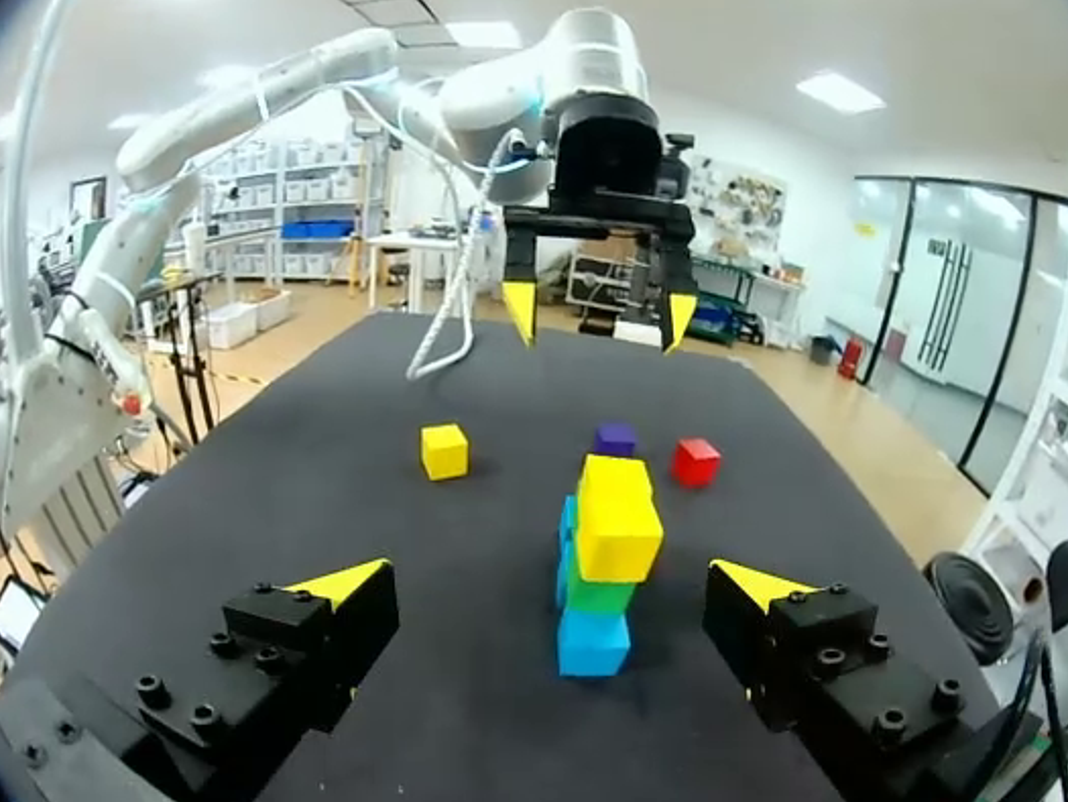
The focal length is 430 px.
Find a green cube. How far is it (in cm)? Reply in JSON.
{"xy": [586, 595], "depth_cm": 19.3}
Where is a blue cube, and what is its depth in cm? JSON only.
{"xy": [590, 640], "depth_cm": 18.5}
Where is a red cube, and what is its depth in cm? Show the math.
Position in the image: (696, 463)
Opposite edges: (683, 485), (705, 441)
Size in the image = sqrt((705 - 683)^2 + (485 - 441)^2) = 49 px
True size: about 4.4 cm
Distance = focal length * true size / size in the image = 430 * 4.4 / 49 = 38.6 cm
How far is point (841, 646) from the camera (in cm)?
5.8
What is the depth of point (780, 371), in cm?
349.5
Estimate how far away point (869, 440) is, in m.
2.484
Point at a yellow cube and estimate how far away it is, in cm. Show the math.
Position in the image: (442, 440)
Opposite edges: (444, 426), (444, 479)
Size in the image = 479 - 426 = 53 px
True size: about 4.1 cm
Distance = focal length * true size / size in the image = 430 * 4.1 / 53 = 33.3 cm
